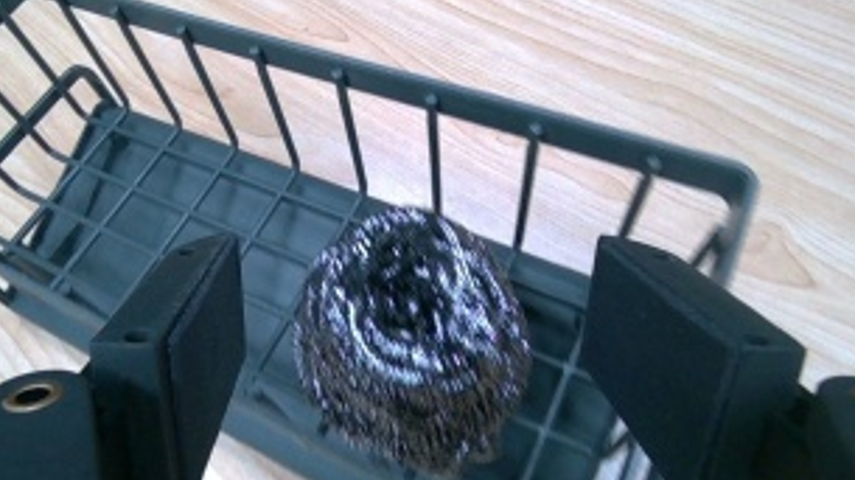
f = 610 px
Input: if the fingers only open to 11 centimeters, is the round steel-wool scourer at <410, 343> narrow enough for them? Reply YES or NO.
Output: YES
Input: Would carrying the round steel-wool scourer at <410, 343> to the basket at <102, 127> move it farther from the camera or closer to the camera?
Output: Farther
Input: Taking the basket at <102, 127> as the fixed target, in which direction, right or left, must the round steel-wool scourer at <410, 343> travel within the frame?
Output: Left
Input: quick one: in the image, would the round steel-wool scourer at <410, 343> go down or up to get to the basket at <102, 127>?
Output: Up
